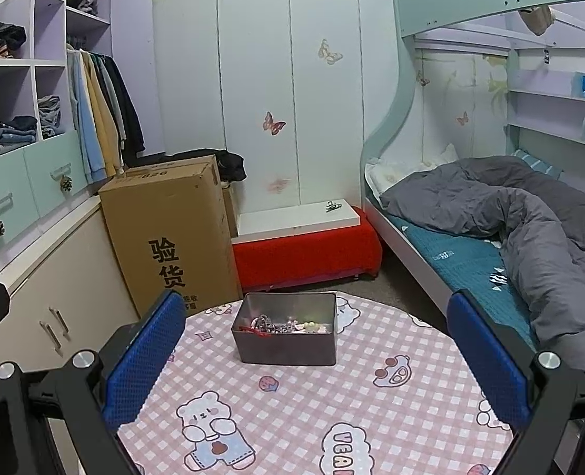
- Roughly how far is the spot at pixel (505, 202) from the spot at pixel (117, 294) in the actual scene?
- approx 1577 millimeters
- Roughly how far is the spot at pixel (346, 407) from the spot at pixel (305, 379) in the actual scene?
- approx 77 millimeters
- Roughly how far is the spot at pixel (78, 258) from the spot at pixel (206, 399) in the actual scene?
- approx 806 millimeters
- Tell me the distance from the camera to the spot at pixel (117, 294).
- Approximately 1168 millimeters.
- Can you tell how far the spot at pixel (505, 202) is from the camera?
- It's 1058 millimeters away.
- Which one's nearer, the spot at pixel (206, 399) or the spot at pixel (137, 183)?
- The spot at pixel (206, 399) is nearer the lens.
